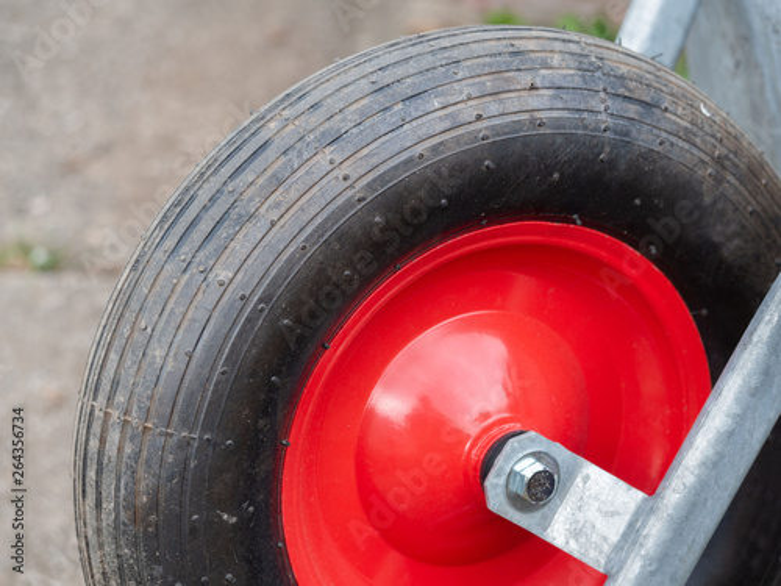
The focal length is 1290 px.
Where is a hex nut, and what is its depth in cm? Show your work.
Position in the image: (533, 480)
Edges: (520, 500), (549, 457)
Size in pixels = √((549 - 520)² + (500 - 457)²) = 52 px
True size ≈ 2.2 cm
Depth = focal length × true size / size in pixels = 1290 × 2.2 / 52 = 54.6 cm
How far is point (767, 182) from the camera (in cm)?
59.0
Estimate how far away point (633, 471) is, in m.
0.61
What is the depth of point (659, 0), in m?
0.64
